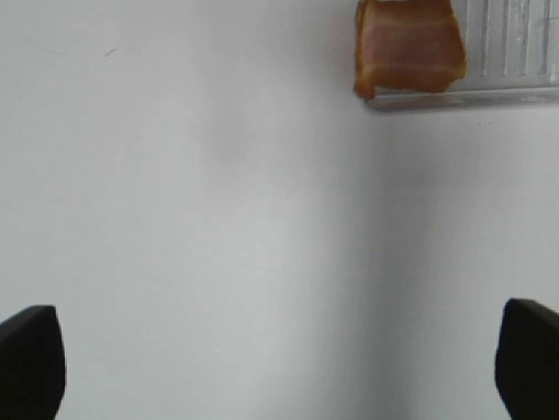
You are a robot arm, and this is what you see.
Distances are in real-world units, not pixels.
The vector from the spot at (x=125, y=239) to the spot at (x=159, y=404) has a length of 11.0 cm.
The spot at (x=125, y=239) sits 33.1 cm from the camera.
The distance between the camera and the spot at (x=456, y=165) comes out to 31.5 cm.
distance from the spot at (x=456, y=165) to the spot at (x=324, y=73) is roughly 9.3 cm
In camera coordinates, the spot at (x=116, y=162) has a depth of 32.2 cm.
